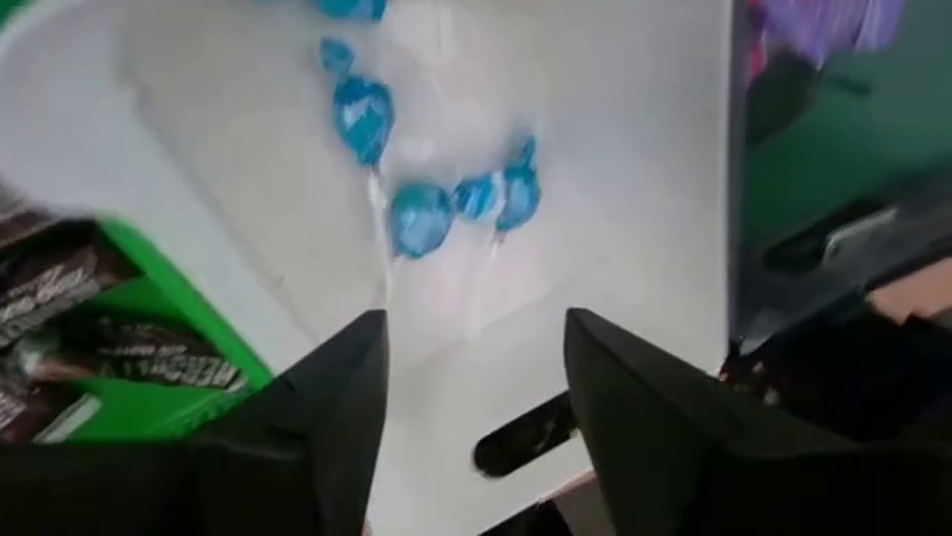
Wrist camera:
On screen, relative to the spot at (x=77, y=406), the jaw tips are higher.
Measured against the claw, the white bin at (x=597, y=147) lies right.
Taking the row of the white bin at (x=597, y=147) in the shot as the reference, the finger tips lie below it.
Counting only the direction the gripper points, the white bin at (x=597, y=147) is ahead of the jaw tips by 108 mm.
